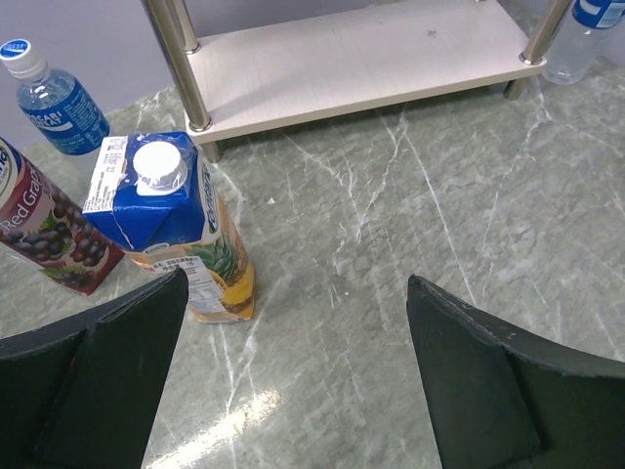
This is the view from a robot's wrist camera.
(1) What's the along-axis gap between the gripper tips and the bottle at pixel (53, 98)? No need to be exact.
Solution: 26 cm
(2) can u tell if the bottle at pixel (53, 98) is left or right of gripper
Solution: left
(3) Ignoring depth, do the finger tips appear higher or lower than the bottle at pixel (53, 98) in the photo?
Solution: lower
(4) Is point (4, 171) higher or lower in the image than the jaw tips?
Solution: higher
